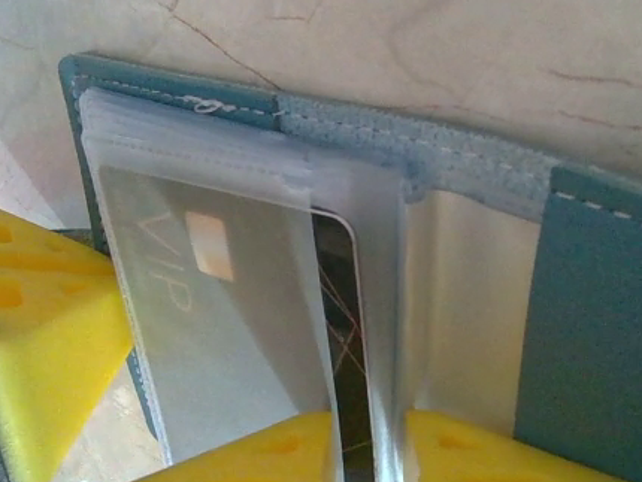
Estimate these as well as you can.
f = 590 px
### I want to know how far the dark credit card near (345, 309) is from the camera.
3.2 inches, roughly.

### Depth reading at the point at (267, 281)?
Approximately 3.5 inches.

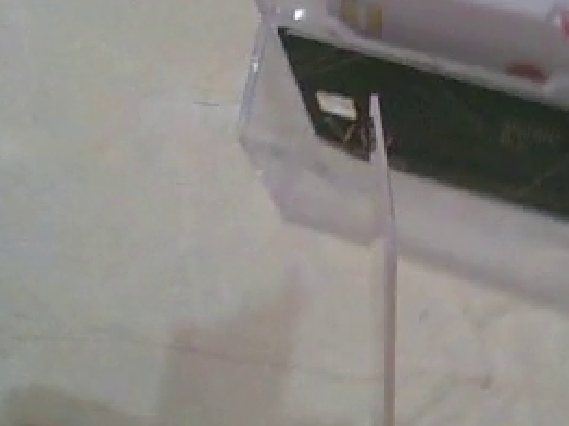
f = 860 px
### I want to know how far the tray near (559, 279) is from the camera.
9.3 inches, roughly.

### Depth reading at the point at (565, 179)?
Approximately 8.4 inches.

